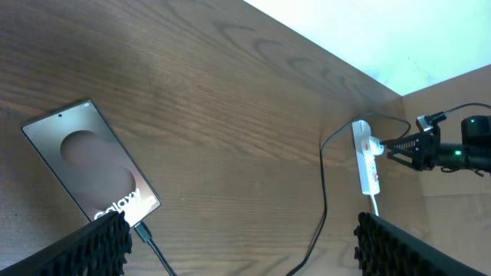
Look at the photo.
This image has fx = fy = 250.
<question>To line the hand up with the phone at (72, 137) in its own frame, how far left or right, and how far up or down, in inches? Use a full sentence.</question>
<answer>In the gripper's frame, pointing the fingers straight at the phone at (72, 137) calls for a shift of 8.1 in to the left and 2.1 in down.</answer>
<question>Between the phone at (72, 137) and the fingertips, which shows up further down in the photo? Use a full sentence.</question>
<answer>In the photo, the fingertips appear further down.</answer>
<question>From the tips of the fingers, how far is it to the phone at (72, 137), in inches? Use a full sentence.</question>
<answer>The gap between the jaw tips and the phone is about 11.2 in.</answer>
